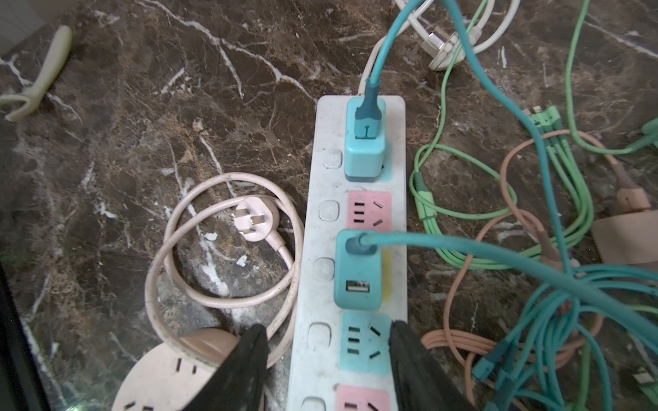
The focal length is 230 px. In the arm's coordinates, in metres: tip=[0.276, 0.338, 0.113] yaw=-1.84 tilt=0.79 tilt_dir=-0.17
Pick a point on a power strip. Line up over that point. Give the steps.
Power strip: at (323, 381)
Going straight down, the gripper lands at: (336, 312)
Gap right in the image ≈ -0.009 m
Gap up in the image ≈ -0.039 m
Image right, in the arm's axes = (cos(yaw), sin(yaw)) = (cos(-1.84), sin(-1.84)) = (-0.266, -0.964)
Image up, in the arm's axes = (-sin(yaw), cos(yaw)) = (0.964, -0.266)
Move = gap right × image right + gap up × image up = -0.009 × (-0.266, -0.964) + (-0.039) × (0.964, -0.266) = (-0.035, 0.019) m
New position = tip + move = (0.276, 0.338) + (-0.035, 0.019) = (0.241, 0.357) m
Length of the move = √((-0.035)² + 0.019²) = 0.040 m
Lined up already (within 0.02 m)? 0.040 ≥ 0.02, so no
